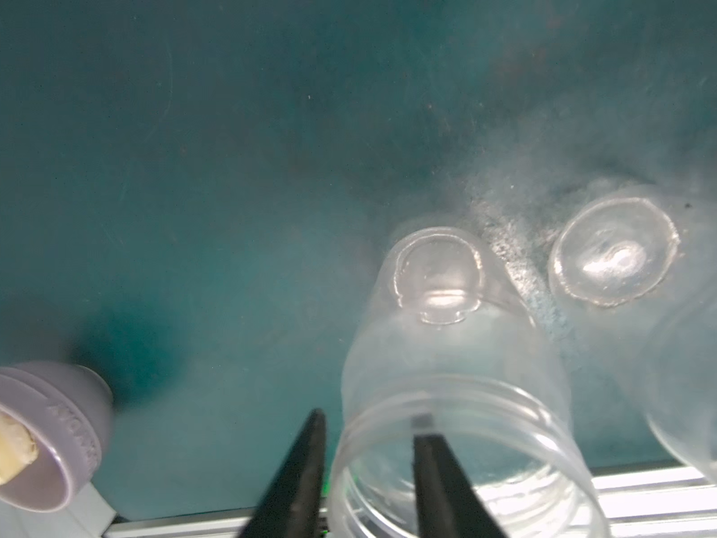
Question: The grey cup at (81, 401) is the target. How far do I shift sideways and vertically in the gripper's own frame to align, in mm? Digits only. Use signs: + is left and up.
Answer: (+222, -109)

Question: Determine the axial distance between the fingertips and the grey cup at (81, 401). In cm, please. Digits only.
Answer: 9.9

